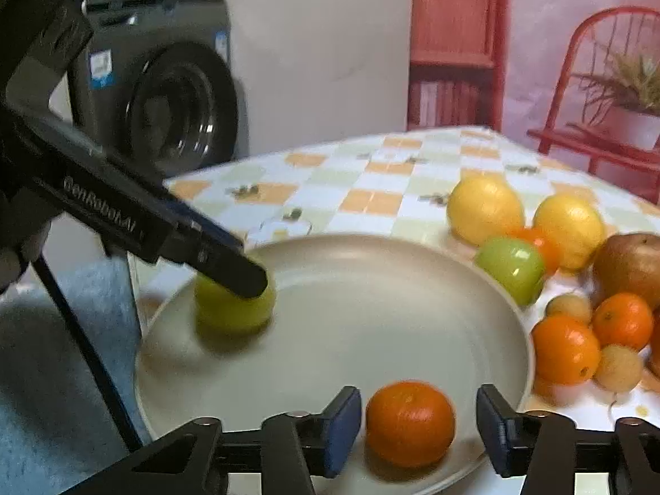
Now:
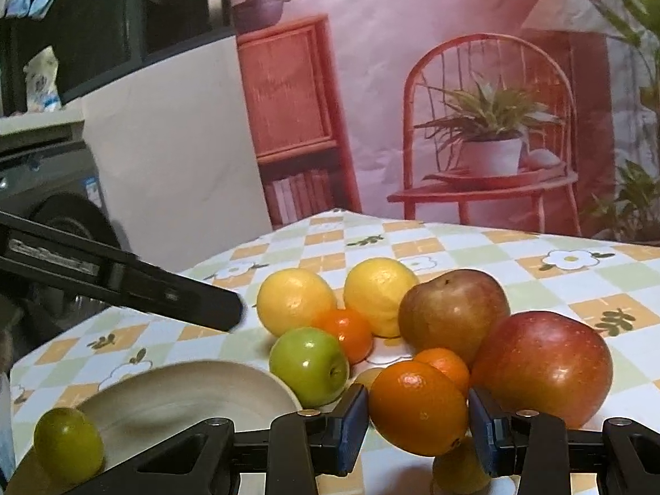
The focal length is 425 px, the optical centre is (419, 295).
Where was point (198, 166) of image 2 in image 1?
[338, 47]
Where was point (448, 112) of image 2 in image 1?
[606, 72]
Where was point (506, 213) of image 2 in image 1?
[630, 183]
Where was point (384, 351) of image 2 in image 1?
[558, 280]
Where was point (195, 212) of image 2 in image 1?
[323, 90]
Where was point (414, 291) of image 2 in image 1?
[616, 239]
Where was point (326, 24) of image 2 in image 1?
out of view
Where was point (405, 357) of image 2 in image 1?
[578, 291]
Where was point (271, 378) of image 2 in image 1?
[483, 276]
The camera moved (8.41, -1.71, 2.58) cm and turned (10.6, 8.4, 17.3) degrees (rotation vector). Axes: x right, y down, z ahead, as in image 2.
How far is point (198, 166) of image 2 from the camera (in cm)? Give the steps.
Match in image 1: (338, 47)
Lens distortion: too large to triangulate
Depth by eye ≈ 111.3 cm
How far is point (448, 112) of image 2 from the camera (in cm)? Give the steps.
Match in image 1: (606, 72)
Lens distortion: too large to triangulate
Depth by eye ≈ 86.7 cm
